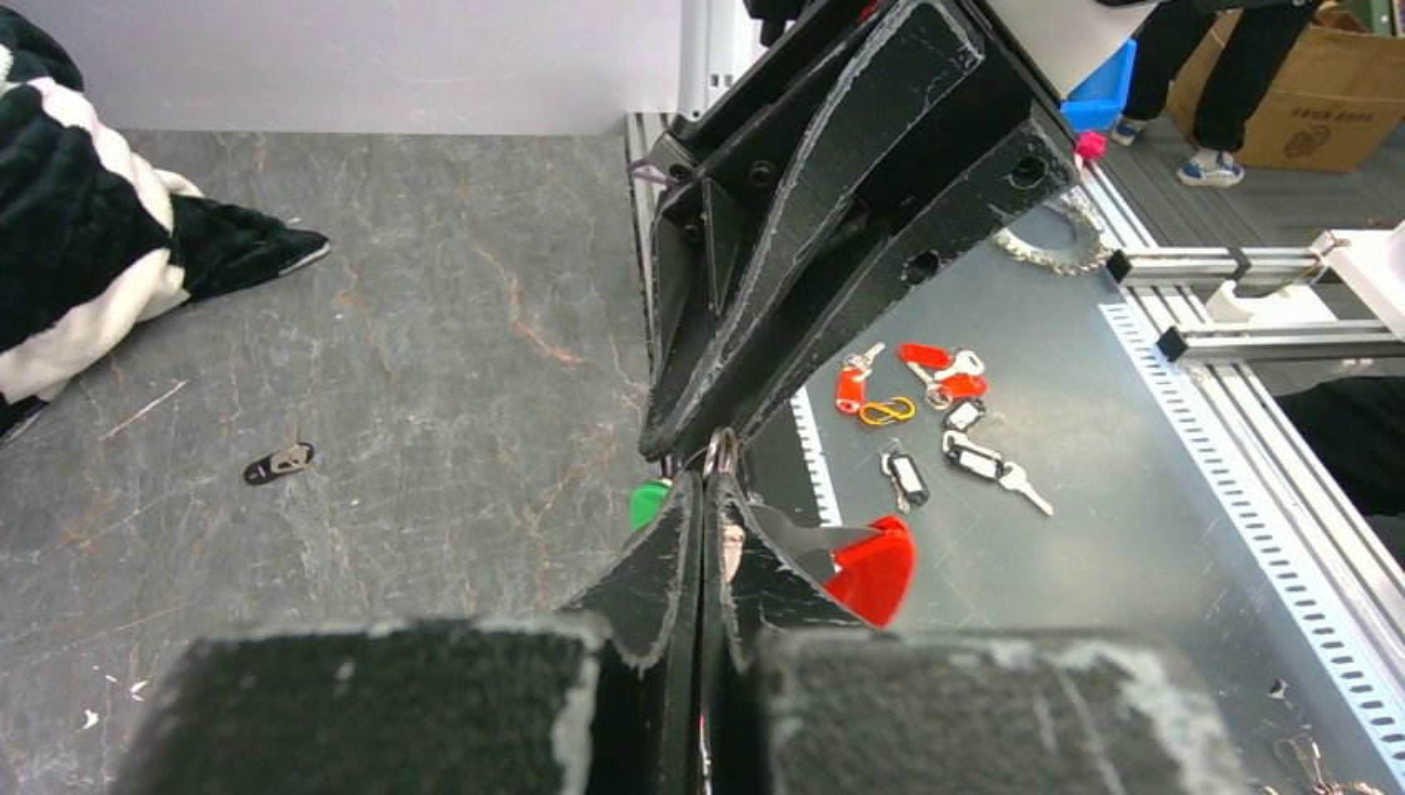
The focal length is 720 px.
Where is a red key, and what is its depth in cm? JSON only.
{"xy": [923, 355], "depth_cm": 66.0}
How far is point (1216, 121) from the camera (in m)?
2.298
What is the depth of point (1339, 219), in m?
2.323
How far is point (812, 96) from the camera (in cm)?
17.8
